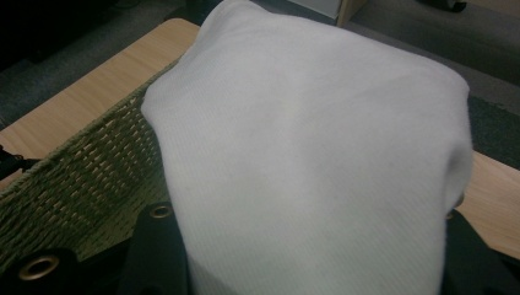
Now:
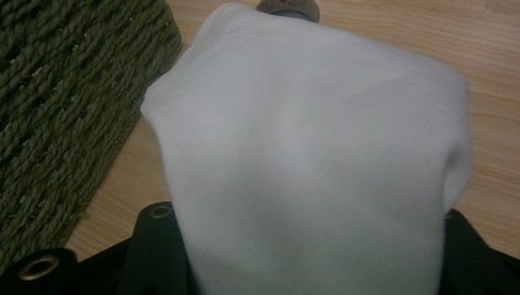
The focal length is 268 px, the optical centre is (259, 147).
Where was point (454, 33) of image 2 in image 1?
out of view
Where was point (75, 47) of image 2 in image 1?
hidden
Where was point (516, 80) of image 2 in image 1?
out of view
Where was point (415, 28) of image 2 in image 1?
out of view
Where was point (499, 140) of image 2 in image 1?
out of view
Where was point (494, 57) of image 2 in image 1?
out of view
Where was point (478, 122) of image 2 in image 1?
out of view
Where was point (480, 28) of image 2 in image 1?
out of view
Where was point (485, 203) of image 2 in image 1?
out of view
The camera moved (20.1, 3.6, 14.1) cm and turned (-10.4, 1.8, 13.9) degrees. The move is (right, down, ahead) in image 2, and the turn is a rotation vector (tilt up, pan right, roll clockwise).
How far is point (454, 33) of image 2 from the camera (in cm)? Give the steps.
Same point in image 1: out of view, so can't triangulate
Depth ≈ 18.5 cm
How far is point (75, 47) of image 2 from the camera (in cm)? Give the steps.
Same point in image 1: hidden, so can't triangulate
Depth ≈ 12.3 cm
